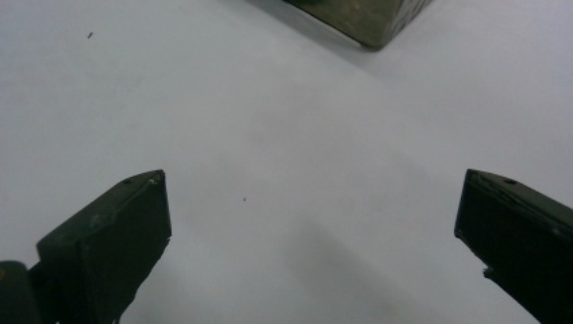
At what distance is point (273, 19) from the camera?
230mm

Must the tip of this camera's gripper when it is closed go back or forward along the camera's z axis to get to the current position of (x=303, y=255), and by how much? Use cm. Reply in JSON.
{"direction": "forward", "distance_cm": 3.5}

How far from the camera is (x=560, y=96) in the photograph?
20.3cm

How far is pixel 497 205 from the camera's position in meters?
0.07

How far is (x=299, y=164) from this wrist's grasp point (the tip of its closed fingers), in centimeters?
5.9

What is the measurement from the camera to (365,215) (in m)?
0.16

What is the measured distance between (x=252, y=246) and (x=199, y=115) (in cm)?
8.9

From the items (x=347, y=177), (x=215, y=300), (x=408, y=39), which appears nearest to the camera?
(x=215, y=300)

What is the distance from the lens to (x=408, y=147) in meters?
0.18

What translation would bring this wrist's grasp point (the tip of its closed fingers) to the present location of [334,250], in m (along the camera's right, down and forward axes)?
(0.016, 0.039, 0.037)

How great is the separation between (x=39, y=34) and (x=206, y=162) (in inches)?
6.69

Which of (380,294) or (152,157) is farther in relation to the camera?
(152,157)

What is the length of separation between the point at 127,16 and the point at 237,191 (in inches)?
6.81

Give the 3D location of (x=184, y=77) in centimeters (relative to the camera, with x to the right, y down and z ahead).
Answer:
(-6.9, -5.7, 19.9)

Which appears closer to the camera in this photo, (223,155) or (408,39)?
(223,155)

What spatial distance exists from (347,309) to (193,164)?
111 millimetres

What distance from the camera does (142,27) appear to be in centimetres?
22.1

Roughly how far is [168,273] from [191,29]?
0.574 feet

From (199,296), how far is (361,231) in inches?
3.40

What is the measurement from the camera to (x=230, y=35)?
0.22 metres

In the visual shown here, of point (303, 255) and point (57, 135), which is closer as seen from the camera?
point (303, 255)

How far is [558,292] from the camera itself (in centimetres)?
6.2

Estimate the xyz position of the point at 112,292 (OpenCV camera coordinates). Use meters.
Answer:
(-0.038, 0.029, 0.064)

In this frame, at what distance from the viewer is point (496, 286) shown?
14.4cm

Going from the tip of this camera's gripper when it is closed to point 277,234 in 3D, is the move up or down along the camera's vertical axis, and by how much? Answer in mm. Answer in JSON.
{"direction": "down", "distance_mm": 31}

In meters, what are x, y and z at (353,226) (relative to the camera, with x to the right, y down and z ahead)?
(0.036, 0.034, 0.156)

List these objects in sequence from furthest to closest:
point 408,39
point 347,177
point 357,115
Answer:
point 408,39, point 357,115, point 347,177
